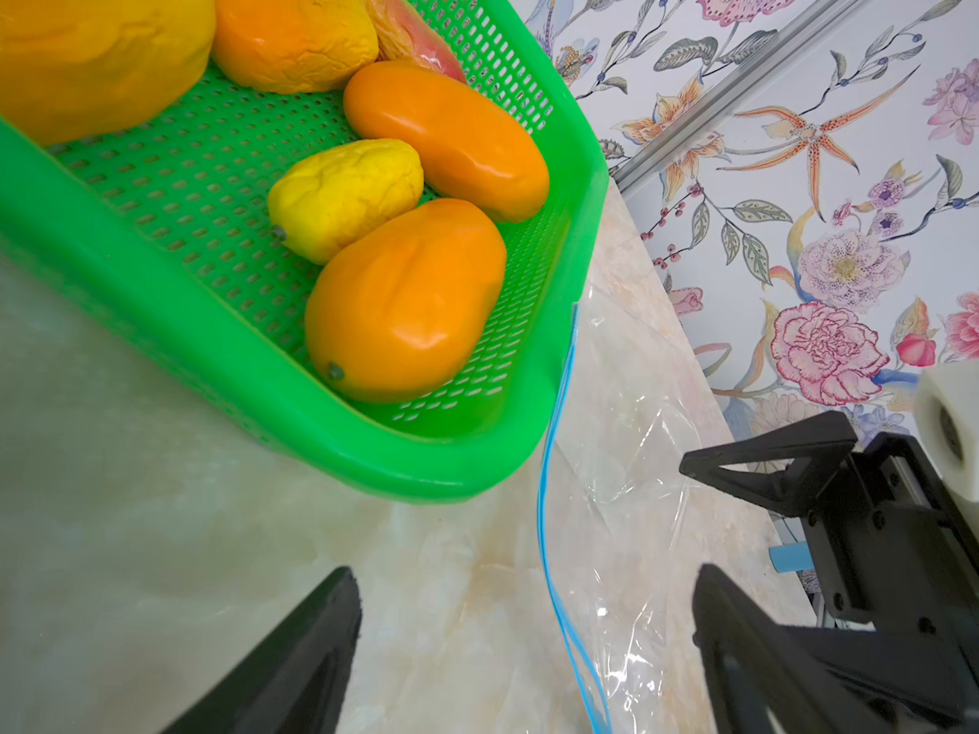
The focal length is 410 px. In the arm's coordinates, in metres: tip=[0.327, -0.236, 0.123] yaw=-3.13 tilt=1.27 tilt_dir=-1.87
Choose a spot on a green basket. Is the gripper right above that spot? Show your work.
Green basket: at (391, 471)
Where the gripper would land: (322, 636)
Offset right in the image ≈ -0.031 m, after correcting for the viewing angle (in raw pixels, the point is right of the landing spot)
Offset up in the image ≈ 0.023 m
Image right, in the arm's axes = (cos(yaw), sin(yaw)) = (cos(-3.13), sin(-3.13)) = (-1.000, -0.012)
Image up, in the arm's axes = (-sin(yaw), cos(yaw)) = (0.012, -1.000)
Move = offset right × image right + offset up × image up = -0.031 × (-1.000, -0.012) + 0.023 × (0.012, -1.000) = (0.031, -0.023) m
New position = tip + move = (0.327, -0.236) + (0.031, -0.023) = (0.358, -0.259) m
Distance to move = √(0.031² + (-0.023)²) = 0.039 m
Lined up (within 0.02 m)? 0.039 ≥ 0.02, so no
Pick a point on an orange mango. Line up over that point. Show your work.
Orange mango: at (405, 299)
Where the gripper would land: (322, 636)
Offset right in the image ≈ -0.029 m, after correcting for the viewing angle (in raw pixels, the point is right of the landing spot)
Offset up in the image ≈ 0.098 m
Image right, in the arm's axes = (cos(yaw), sin(yaw)) = (cos(-3.13), sin(-3.13)) = (-1.000, -0.012)
Image up, in the arm's axes = (-sin(yaw), cos(yaw)) = (0.012, -1.000)
Move = offset right × image right + offset up × image up = -0.029 × (-1.000, -0.012) + 0.098 × (0.012, -1.000) = (0.030, -0.098) m
New position = tip + move = (0.327, -0.236) + (0.030, -0.098) = (0.357, -0.334) m
Distance to move = √(0.030² + (-0.098)²) = 0.102 m
Lined up before moving (within 0.02 m)? 0.102 ≥ 0.02, so no
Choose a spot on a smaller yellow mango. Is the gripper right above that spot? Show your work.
Smaller yellow mango: at (345, 197)
Where the gripper would land: (322, 636)
Offset right in the image ≈ -0.061 m, after correcting for the viewing angle (in raw pixels, the point is right of the landing spot)
Offset up in the image ≈ 0.150 m
Image right, in the arm's axes = (cos(yaw), sin(yaw)) = (cos(-3.13), sin(-3.13)) = (-1.000, -0.012)
Image up, in the arm's axes = (-sin(yaw), cos(yaw)) = (0.012, -1.000)
Move = offset right × image right + offset up × image up = -0.061 × (-1.000, -0.012) + 0.150 × (0.012, -1.000) = (0.063, -0.149) m
New position = tip + move = (0.327, -0.236) + (0.063, -0.149) = (0.390, -0.385) m
Distance to move = √(0.063² + (-0.149)²) = 0.162 m
Lined up (within 0.02 m)? 0.162 ≥ 0.02, so no
